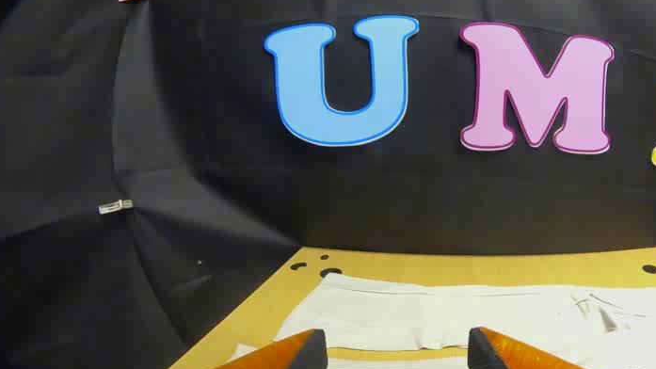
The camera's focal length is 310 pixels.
depth of the spot at pixel (x=588, y=249)
(in cm) Digits only.
Answer:
55.7
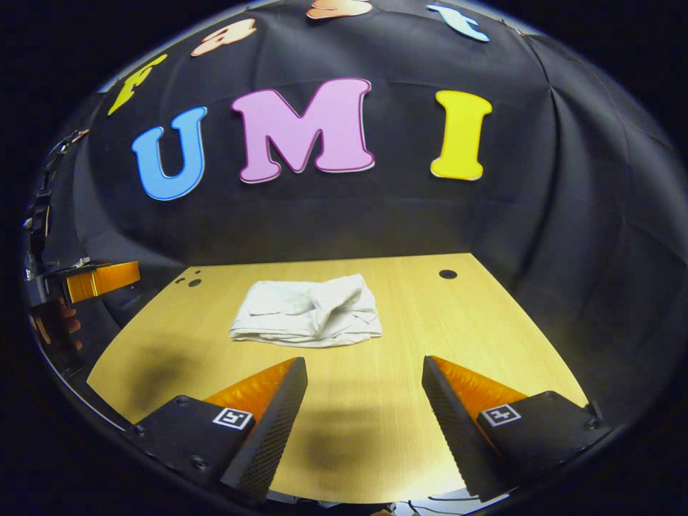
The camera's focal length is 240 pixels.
depth of the spot at pixel (x=339, y=201)
(in cm) Digits only.
Answer:
62.5
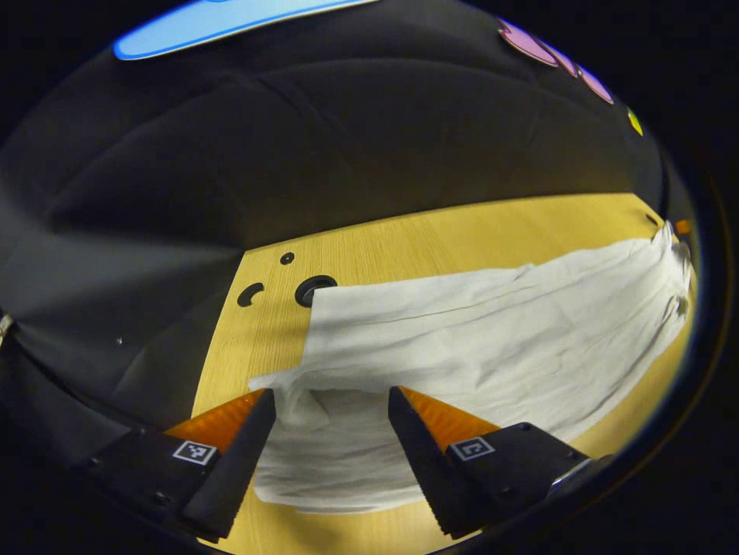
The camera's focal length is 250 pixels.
depth of the spot at pixel (x=441, y=327)
(in cm) Digits only.
Answer:
21.9
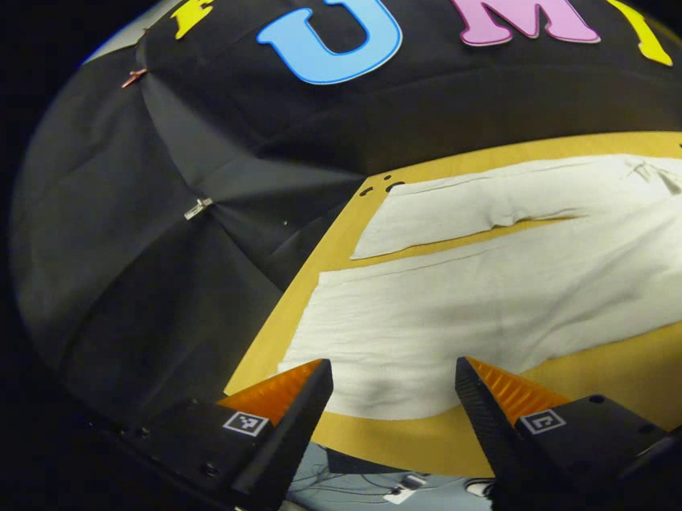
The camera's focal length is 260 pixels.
depth of the spot at pixel (x=177, y=256)
(in cm) Digits only.
Answer:
72.7
